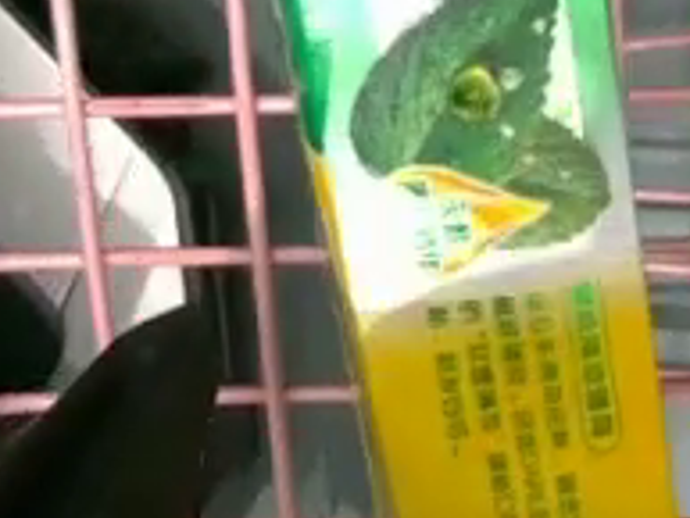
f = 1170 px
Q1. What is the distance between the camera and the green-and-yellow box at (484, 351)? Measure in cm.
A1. The camera is 15.3 centimetres from the green-and-yellow box at (484, 351).

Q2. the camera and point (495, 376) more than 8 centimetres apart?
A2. Yes.

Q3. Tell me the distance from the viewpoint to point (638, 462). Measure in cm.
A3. 15.7 centimetres.

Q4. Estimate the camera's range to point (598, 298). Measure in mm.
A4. 154 millimetres, roughly.

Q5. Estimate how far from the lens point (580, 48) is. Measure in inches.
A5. 5.9 inches from the camera.

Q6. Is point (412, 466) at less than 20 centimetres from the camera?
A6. Yes.

